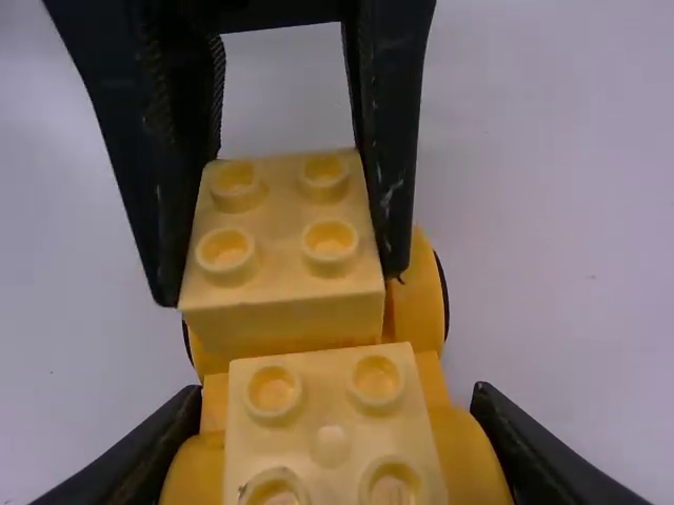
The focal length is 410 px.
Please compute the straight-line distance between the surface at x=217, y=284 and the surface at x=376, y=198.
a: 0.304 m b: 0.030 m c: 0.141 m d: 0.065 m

b

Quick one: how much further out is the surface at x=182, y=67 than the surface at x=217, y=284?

0.020 m

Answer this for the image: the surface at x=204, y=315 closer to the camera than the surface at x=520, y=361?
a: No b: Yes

b

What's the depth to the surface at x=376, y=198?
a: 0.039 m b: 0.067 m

b

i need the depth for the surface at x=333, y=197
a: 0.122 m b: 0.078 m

b

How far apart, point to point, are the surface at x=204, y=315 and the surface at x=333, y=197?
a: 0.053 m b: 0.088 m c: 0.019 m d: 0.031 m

d

